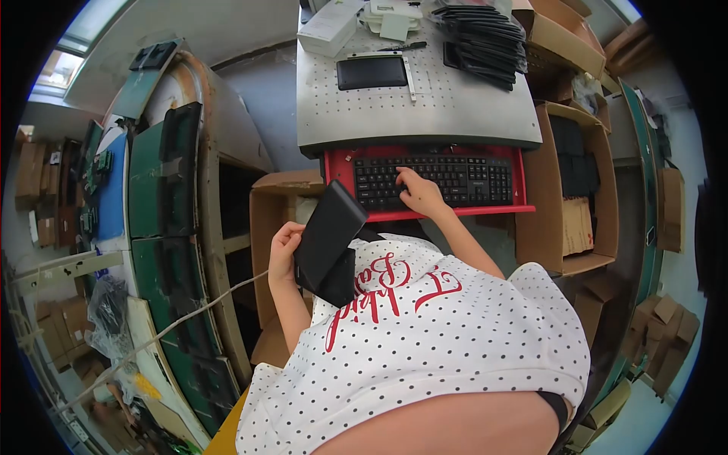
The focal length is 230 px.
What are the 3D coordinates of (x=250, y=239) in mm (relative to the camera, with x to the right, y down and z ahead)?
(-454, 10, 908)

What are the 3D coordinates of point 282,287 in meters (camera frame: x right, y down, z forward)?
(-0.134, 0.090, 0.390)

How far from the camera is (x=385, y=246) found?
397 millimetres

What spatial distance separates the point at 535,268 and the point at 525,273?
0.060 feet

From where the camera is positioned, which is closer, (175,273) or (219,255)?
(175,273)

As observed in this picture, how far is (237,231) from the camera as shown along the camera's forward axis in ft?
7.612

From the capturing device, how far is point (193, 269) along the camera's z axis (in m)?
0.540

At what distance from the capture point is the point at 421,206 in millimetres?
446

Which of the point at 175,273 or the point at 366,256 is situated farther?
the point at 175,273

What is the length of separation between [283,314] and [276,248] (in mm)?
123

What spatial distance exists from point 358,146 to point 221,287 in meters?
0.621

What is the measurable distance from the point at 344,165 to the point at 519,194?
0.513 metres

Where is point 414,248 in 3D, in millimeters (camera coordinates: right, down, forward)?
(97, 21, 396)

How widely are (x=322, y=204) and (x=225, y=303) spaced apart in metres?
0.589

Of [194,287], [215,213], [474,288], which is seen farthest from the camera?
[215,213]

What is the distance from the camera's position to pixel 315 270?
34.8cm

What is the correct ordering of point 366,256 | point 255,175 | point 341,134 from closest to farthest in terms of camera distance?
point 366,256 → point 341,134 → point 255,175

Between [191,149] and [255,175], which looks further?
[255,175]

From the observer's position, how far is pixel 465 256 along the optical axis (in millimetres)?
392

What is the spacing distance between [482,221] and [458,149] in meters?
0.807

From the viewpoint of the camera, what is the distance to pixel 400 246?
1.308 ft

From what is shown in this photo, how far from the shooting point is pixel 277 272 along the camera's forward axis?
1.262 feet

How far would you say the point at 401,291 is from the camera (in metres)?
0.251
